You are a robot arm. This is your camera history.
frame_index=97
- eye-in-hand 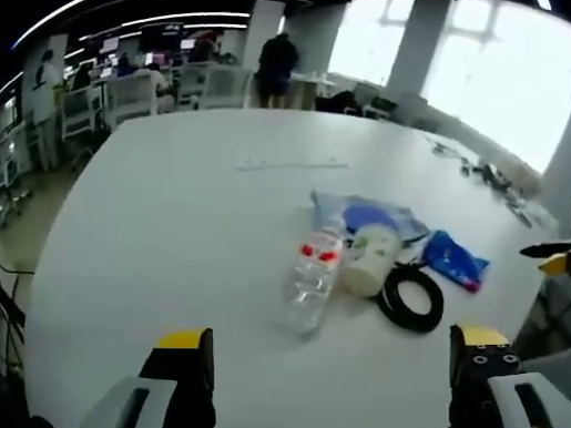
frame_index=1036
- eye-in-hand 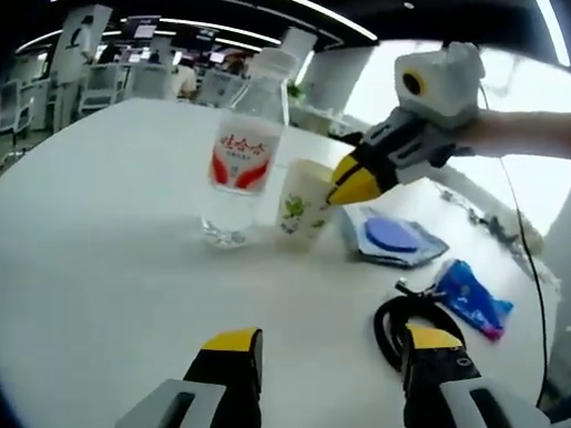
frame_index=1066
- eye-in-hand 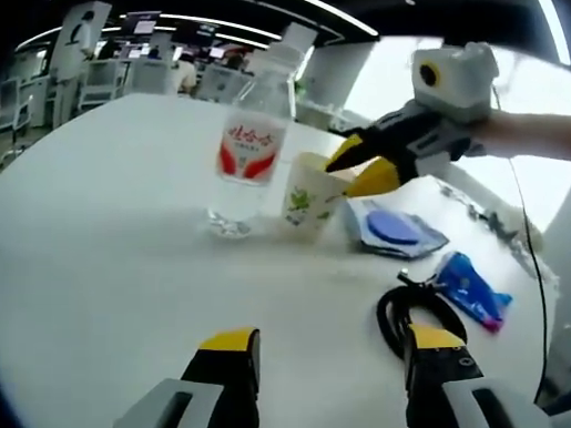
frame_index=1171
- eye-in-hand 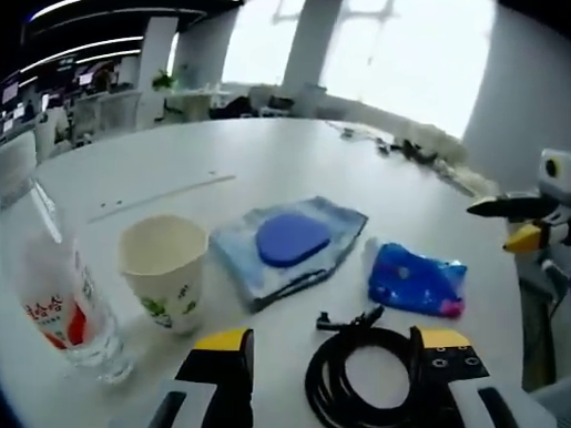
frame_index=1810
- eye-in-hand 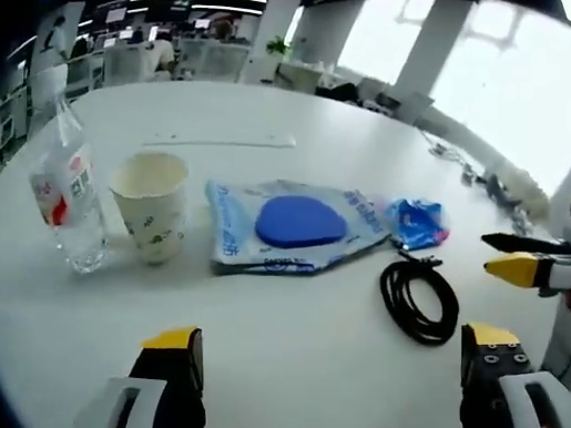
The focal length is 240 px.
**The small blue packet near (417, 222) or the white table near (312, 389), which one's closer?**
the white table

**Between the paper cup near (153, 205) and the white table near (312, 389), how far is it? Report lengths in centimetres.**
17.8 cm

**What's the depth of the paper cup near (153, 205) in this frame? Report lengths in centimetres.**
15.2 cm

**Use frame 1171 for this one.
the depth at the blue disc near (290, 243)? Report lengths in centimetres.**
27.9 cm

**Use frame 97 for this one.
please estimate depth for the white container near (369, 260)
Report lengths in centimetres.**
26.4 cm

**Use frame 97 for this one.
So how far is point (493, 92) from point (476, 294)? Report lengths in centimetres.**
250.8 cm

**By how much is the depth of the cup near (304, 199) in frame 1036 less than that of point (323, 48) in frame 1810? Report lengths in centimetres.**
383.3 cm

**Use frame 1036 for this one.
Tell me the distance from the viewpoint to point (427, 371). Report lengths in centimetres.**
6.0 cm

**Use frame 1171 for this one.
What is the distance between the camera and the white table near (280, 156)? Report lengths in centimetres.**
60.8 cm

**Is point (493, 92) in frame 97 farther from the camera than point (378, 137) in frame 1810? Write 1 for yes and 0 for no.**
1

